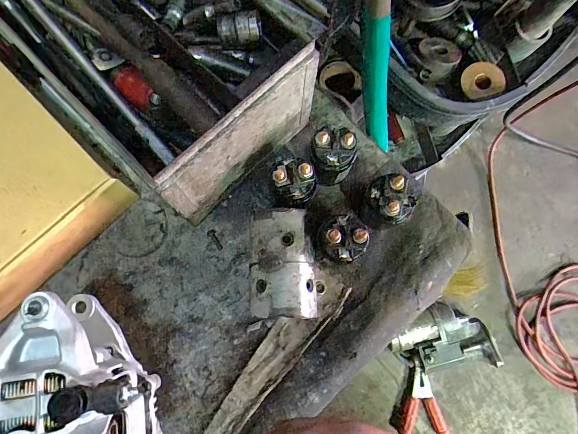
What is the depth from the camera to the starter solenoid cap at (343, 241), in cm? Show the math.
Edges: (317, 237), (369, 237)
Actual size across the view ≈ 5.0 cm
Size in the image = 369 - 317 = 52 px
Focal length ≈ 380 px
Depth = focal length × actual size / size in the image = 380 × 5.0 / 52 = 36.5 cm
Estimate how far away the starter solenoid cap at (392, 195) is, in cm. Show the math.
Edges: (365, 195), (418, 195)
Actual size across the view ≈ 5.2 cm
Size in the image = 418 - 365 = 53 px
Depth = focal length × actual size / size in the image = 380 × 5.2 / 53 = 37.3 cm
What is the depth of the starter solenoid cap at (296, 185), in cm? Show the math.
Edges: (293, 158), (293, 207)
Actual size across the view ≈ 4.8 cm
Size in the image = 207 - 158 = 49 px
Depth = focal length × actual size / size in the image = 380 × 4.8 / 49 = 37.2 cm
